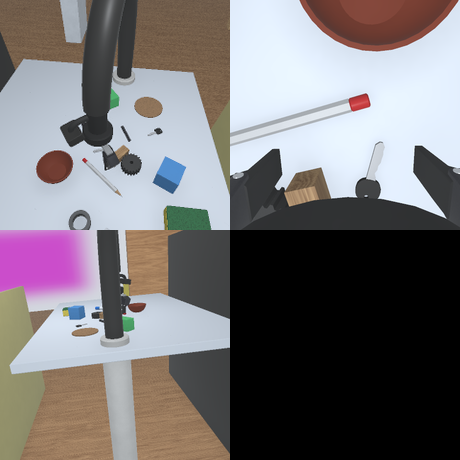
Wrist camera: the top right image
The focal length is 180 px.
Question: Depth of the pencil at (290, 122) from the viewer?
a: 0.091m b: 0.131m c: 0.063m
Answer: b

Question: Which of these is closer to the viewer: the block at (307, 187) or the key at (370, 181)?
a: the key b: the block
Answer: b

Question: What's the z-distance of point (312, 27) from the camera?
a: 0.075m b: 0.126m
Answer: b

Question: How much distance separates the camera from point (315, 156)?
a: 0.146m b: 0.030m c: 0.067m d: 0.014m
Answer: a

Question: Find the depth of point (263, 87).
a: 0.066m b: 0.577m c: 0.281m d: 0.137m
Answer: d

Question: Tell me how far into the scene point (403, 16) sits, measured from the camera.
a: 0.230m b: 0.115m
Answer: b

